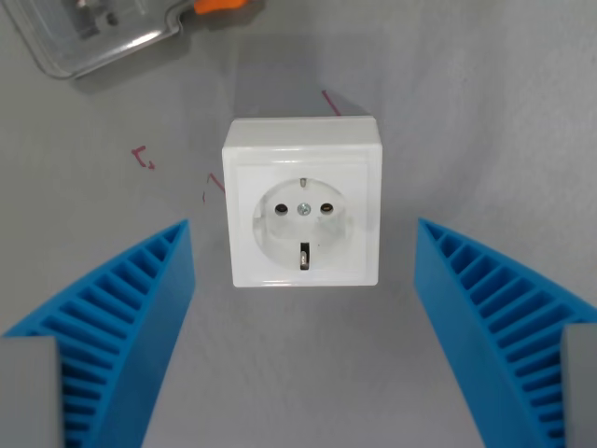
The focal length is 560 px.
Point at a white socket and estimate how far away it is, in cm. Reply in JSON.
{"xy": [303, 176], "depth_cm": 21.2}
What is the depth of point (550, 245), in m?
0.279
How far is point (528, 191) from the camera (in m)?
0.266
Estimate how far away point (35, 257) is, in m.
0.284
